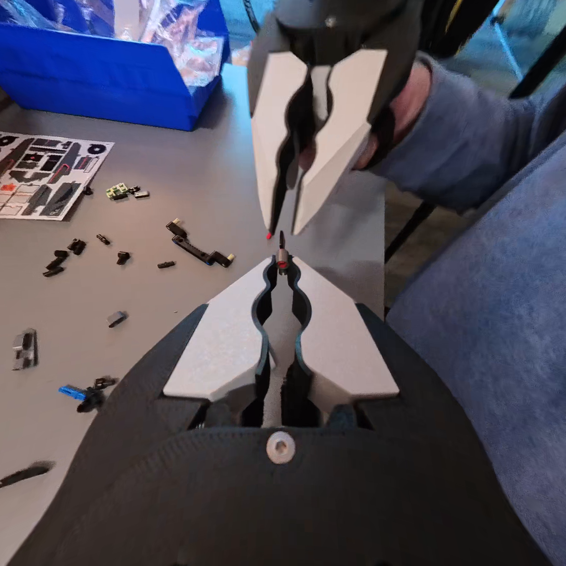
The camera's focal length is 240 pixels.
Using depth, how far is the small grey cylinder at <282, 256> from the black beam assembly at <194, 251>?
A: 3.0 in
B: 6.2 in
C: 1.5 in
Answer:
B: 6.2 in
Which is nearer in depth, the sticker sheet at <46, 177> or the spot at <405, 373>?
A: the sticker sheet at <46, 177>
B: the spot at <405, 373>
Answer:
B: the spot at <405, 373>
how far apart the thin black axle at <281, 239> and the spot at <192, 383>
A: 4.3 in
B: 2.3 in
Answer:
A: 4.3 in
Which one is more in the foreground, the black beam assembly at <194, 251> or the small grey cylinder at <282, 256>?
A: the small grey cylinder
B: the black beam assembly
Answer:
A: the small grey cylinder
